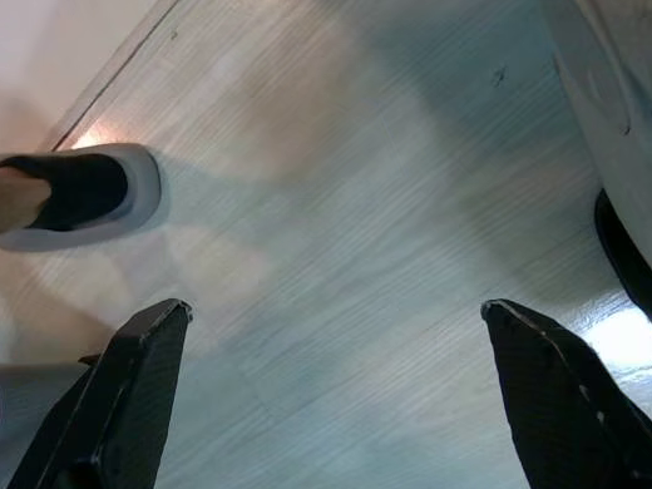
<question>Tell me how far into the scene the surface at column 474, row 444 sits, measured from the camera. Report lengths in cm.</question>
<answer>46.5</answer>
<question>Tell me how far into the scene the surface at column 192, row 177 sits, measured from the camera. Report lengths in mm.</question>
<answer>508</answer>
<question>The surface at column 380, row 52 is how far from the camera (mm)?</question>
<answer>446</answer>
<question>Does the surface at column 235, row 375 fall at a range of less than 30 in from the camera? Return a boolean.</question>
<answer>True</answer>
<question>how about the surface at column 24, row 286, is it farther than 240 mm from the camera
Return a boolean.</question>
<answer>True</answer>
